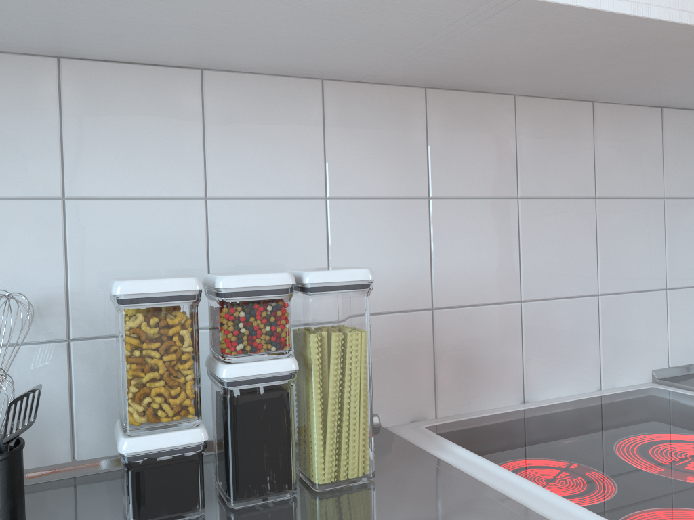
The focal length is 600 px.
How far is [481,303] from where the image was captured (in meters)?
1.05

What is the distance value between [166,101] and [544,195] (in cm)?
68

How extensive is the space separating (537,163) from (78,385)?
0.84 meters

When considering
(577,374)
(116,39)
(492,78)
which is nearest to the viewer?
(116,39)

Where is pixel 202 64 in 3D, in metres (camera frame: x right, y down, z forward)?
(-0.18, -0.26, 0.84)

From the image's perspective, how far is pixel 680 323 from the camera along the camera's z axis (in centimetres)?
124

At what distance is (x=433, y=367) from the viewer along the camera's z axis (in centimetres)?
101

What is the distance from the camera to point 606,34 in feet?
2.54

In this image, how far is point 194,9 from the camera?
2.13 feet

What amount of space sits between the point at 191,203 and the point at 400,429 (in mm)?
474

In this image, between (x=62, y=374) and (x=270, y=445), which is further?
(x=62, y=374)

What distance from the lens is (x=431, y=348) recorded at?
3.30 feet

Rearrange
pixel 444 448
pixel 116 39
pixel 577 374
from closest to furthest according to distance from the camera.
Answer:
pixel 116 39 → pixel 444 448 → pixel 577 374

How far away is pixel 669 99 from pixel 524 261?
1.44 ft

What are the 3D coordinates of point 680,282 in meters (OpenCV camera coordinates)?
(0.73, 0.06, 1.24)

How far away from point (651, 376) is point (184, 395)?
39.0 inches

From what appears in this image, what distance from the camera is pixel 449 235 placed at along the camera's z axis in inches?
40.2

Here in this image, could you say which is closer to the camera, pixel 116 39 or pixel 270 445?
pixel 270 445

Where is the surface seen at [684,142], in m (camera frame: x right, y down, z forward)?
(0.74, -0.23, 1.25)

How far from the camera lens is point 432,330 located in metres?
1.01

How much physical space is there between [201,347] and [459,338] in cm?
44

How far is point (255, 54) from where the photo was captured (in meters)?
0.81

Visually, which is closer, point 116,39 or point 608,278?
point 116,39
